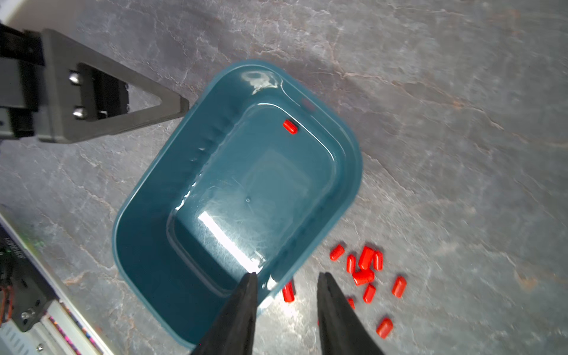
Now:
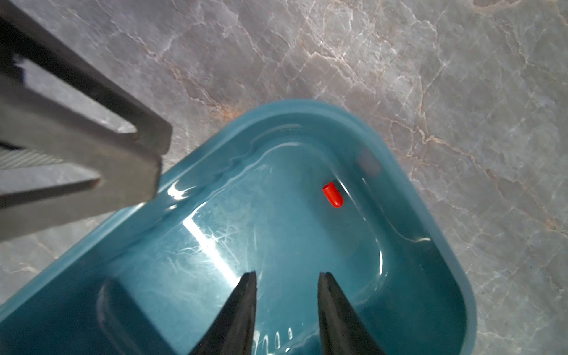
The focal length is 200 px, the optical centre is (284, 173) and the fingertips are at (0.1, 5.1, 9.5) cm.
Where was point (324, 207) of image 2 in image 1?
[287, 136]
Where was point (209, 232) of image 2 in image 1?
[223, 172]
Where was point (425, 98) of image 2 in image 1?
[335, 52]
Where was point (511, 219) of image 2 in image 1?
[424, 109]
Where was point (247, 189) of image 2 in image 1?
[238, 139]
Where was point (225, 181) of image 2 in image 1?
[224, 136]
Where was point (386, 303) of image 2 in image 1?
[340, 187]
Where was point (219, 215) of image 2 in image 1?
[225, 159]
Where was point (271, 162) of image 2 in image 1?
[248, 118]
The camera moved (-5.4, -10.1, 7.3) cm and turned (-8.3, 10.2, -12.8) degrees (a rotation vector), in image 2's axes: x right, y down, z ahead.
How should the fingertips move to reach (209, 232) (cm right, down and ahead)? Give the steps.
Match in image 1: (223, 172)
Lens distortion: small
With the camera's turn undone = (223, 172) rotated by (8.3, -10.2, 12.8) degrees = (186, 123)
Parallax in y = 123 - 232 = -109 px
Pixels from centre = 123 - 173 = -50 px
Depth = (focal length * move down - pixels from centre * move ahead) / parallax = (200 * (-10.1) - (-50) * 7.3) / (-109) = (-2020 - (-365)) / (-109) = -1655 / (-109) = 15.2 cm
Right of the camera ≈ -5.7 cm
Down from the camera ≈ 4.2 cm
Offset = (right, down, depth) - fingertips = (-5.7, 4.2, 15.2) - (0.1, 5.1, 9.5) = (-5.8, -0.9, 5.7) cm
Between the fingers? no
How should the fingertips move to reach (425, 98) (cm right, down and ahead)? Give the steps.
Match in image 1: (335, 52)
Lens distortion: small
With the camera's turn undone = (335, 52) rotated by (8.3, -10.2, 12.8) degrees = (332, 27)
Parallax in x = 332 - 425 = -93 px
Pixels from centre = 332 - 284 = 48 px
Depth = (focal length * move right - pixels from centre * move ahead) / parallax = (200 * (-5.4) - 48 * 7.3) / (-93) = (-1080 - 350.4) / (-93) = -1430.4 / (-93) = 15.4 cm
Right of the camera ≈ 10.9 cm
Down from the camera ≈ -5.4 cm
Offset = (right, down, depth) - fingertips = (10.9, -5.4, 15.4) - (0.1, 5.1, 9.5) = (10.8, -10.5, 5.9) cm
Between the fingers? no
